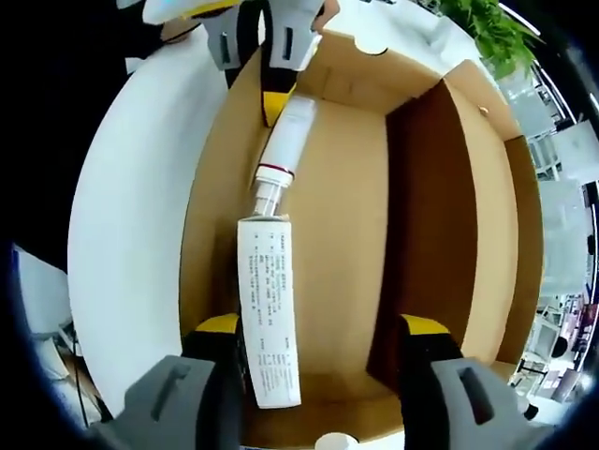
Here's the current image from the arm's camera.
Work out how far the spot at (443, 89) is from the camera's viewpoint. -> I'd say 11.7 centimeters.
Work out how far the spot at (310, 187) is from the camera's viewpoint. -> I'd say 17.2 centimeters.
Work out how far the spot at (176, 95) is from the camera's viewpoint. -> I'd say 15.4 centimeters.
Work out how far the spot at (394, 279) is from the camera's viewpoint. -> I'd say 17.3 centimeters.
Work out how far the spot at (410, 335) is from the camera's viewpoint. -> I'd say 7.9 centimeters.
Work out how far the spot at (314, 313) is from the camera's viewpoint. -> I'd say 16.0 centimeters.
